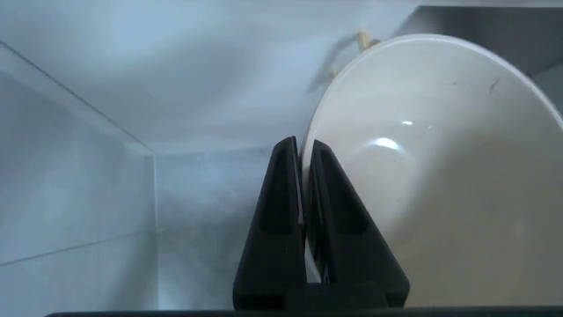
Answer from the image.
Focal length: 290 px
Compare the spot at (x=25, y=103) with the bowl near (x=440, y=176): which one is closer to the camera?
bowl near (x=440, y=176)
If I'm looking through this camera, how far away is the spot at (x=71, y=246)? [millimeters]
410
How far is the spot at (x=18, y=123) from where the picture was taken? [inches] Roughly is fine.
12
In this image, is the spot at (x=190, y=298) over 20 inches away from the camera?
Yes.
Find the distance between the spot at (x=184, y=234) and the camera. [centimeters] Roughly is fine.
84
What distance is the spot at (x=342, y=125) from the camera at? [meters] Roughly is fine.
0.15
